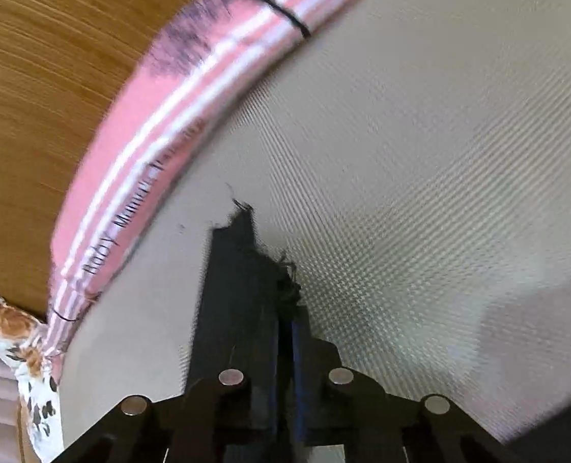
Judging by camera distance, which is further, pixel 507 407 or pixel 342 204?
pixel 342 204

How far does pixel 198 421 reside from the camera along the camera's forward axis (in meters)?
0.062

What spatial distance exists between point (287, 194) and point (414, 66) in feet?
0.386

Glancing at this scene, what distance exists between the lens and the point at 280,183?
0.215m

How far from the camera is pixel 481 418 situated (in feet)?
0.304

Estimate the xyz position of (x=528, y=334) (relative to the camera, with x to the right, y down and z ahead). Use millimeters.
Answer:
(96, 40, 92)

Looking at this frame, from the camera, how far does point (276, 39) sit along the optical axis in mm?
220

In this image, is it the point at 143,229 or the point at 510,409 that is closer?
the point at 510,409

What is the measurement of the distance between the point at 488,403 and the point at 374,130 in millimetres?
154

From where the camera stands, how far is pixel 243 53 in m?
0.227

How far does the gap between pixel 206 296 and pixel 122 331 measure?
0.196 meters

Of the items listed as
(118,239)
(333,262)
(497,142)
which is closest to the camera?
(497,142)

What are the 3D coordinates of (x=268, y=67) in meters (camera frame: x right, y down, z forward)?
(-0.014, -0.144, 0.251)

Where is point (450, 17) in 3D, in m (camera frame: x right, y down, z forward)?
(0.108, -0.141, 0.149)

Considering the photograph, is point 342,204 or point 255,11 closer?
point 342,204

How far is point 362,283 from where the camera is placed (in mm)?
154

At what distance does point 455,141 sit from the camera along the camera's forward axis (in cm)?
13.7

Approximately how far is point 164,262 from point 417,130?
25.9 centimetres

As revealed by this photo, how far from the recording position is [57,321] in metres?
0.468

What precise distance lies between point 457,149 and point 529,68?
67 mm

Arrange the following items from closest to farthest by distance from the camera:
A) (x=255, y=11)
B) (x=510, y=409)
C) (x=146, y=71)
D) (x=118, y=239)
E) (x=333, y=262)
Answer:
(x=510, y=409), (x=333, y=262), (x=255, y=11), (x=146, y=71), (x=118, y=239)

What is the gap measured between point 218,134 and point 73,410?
660 millimetres

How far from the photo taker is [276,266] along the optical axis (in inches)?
7.72
